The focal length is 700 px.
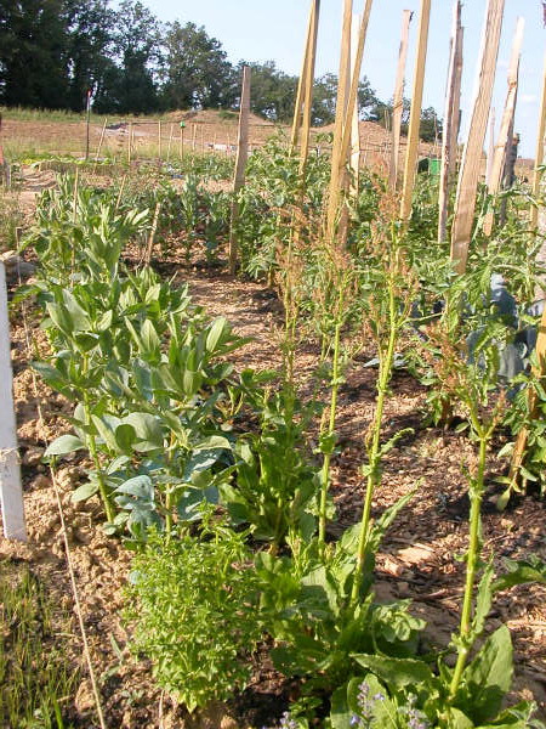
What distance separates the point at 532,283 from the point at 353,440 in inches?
45.3

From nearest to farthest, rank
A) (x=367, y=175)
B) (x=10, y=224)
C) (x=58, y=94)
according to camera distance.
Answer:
(x=367, y=175), (x=10, y=224), (x=58, y=94)

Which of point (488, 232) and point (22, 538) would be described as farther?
point (488, 232)

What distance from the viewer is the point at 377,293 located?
3.29 meters

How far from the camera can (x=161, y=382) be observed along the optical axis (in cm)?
228

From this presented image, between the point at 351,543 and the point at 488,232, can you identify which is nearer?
the point at 351,543

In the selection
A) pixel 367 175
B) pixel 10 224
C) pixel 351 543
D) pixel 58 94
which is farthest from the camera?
pixel 58 94

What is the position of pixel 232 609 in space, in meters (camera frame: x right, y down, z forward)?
(-0.11, 0.64, 1.84)

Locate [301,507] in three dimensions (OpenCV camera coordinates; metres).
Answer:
(0.10, 0.51, 2.52)

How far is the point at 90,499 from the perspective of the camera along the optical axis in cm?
289

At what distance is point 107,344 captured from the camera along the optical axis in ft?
8.80

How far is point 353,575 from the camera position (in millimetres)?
2068

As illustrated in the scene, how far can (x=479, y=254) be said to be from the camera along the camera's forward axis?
323 cm

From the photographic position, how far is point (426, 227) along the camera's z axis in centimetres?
529

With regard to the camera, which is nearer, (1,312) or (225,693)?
(225,693)

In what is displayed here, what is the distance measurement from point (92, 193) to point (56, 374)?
403 centimetres

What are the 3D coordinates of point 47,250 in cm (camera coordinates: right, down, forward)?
(-148, -75, 462)

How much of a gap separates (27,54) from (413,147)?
45735 mm

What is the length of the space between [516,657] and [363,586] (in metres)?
0.59

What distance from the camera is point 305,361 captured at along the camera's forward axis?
14.9 ft

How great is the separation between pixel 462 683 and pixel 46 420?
248 centimetres

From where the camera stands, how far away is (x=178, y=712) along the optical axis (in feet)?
6.48

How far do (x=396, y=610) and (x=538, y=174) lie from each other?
7.76ft
